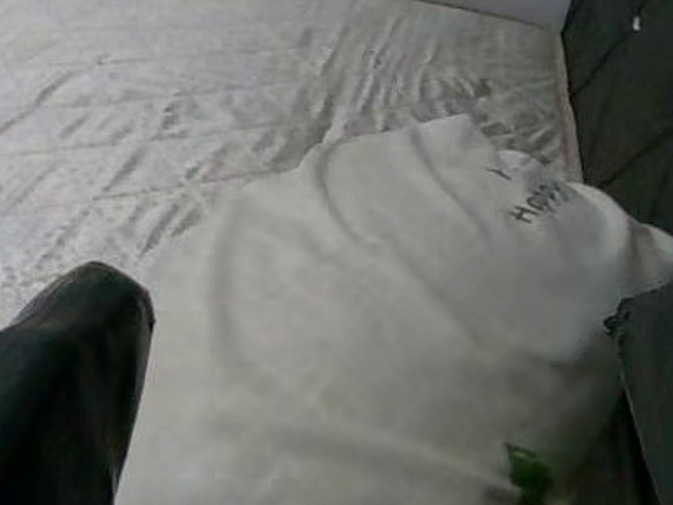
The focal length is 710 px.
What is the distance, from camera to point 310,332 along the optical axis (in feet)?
1.244

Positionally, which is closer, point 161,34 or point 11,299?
point 11,299

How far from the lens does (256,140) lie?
32.74 inches

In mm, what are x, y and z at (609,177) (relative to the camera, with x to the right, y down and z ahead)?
(339, -93, 891)

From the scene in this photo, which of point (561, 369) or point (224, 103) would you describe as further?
point (224, 103)

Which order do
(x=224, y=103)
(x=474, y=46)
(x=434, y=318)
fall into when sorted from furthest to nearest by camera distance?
(x=474, y=46)
(x=224, y=103)
(x=434, y=318)

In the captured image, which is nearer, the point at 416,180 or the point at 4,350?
the point at 4,350

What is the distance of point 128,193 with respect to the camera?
713 mm

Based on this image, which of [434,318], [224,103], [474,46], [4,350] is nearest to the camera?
[4,350]

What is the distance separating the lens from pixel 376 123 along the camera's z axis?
91.0 centimetres

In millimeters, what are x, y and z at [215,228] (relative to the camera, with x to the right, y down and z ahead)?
(-82, -16, 486)

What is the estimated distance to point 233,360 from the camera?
1.191ft

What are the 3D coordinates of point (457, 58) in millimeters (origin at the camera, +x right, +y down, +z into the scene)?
(186, -298, 1108)

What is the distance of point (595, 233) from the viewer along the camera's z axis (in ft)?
1.690

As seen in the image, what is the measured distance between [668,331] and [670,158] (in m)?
0.705

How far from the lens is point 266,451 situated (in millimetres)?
328

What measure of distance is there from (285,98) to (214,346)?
0.604 metres

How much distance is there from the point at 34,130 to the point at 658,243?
62.4cm

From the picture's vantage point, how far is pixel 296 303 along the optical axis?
39.6 cm

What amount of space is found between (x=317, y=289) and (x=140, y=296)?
0.310 metres

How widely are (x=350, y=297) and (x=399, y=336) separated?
0.037m

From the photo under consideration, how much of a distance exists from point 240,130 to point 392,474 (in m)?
0.584

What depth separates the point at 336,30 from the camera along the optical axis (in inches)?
43.96
